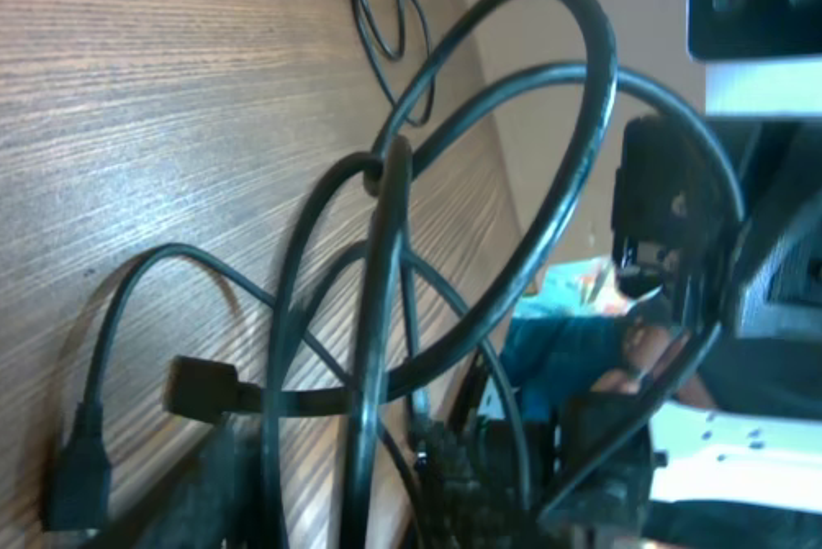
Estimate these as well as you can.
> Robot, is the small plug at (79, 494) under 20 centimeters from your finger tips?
yes
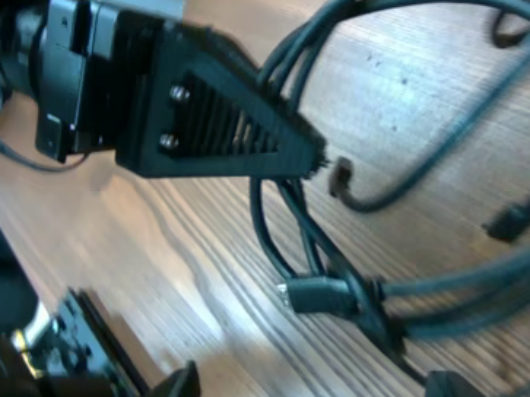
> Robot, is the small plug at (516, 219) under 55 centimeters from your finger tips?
yes
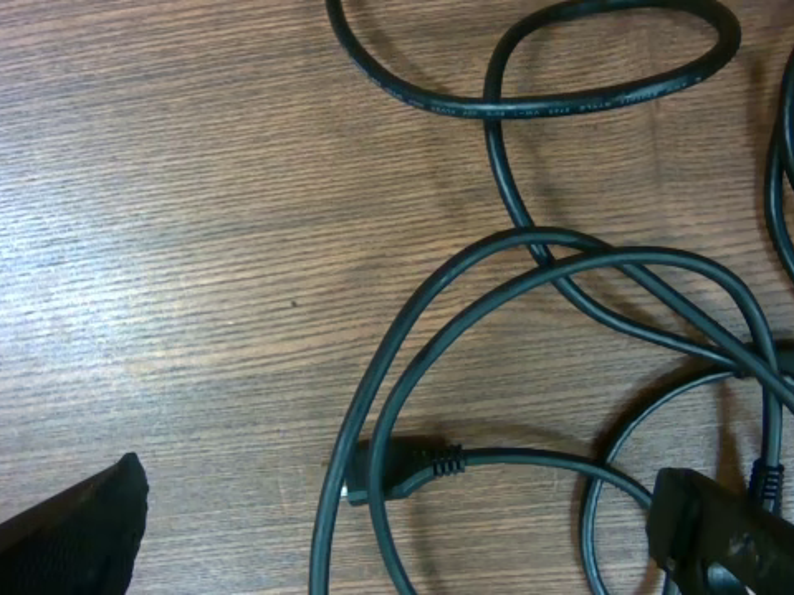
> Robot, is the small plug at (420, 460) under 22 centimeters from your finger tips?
yes
